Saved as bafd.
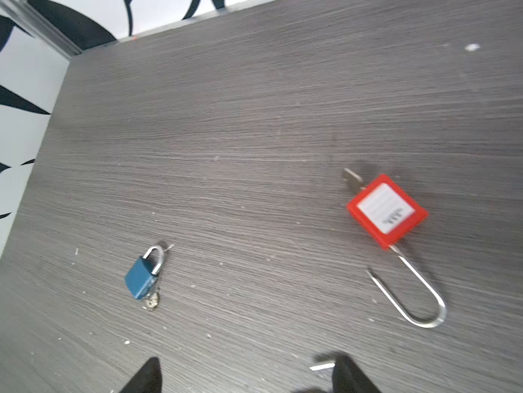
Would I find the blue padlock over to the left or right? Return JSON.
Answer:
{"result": "left"}
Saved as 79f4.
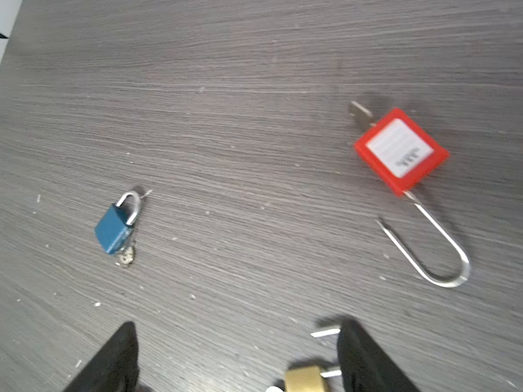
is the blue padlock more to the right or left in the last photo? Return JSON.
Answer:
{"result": "left"}
